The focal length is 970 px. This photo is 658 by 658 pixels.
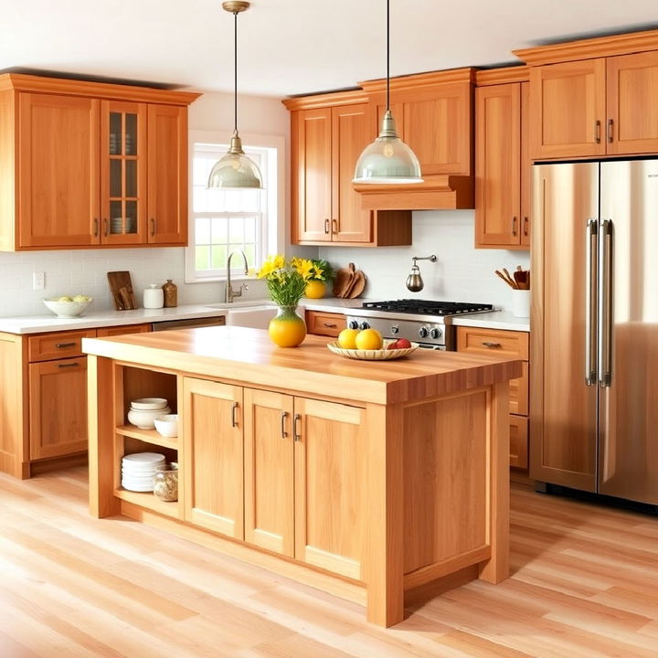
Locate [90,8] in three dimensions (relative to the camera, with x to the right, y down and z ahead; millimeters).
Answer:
(-1140, -1528, 4617)

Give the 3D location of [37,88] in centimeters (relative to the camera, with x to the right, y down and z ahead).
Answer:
(-183, -151, 609)

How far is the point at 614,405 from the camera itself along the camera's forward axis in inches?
204

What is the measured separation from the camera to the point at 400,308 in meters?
6.59

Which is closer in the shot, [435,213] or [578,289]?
[578,289]

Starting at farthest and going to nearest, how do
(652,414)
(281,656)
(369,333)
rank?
(652,414) > (369,333) > (281,656)

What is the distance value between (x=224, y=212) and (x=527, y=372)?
117 inches

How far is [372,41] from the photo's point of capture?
17.9ft

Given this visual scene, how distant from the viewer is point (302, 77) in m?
6.64

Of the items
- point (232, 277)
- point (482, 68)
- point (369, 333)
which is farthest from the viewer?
point (232, 277)

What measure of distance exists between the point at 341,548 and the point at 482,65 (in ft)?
11.6

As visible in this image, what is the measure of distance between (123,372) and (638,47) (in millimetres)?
3208

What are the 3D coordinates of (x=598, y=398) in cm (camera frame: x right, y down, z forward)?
(145, 38, 523)

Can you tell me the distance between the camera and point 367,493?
3.71 m

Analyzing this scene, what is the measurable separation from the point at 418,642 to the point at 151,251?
429 centimetres

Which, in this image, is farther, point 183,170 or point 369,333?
point 183,170

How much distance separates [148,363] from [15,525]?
1.18 meters

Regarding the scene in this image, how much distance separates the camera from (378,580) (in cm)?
369

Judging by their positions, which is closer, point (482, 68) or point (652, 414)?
point (652, 414)

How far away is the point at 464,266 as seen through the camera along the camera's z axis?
6926 mm

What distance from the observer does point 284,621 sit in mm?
3734

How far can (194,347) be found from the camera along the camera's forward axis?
4668 millimetres

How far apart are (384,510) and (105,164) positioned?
3.73 m
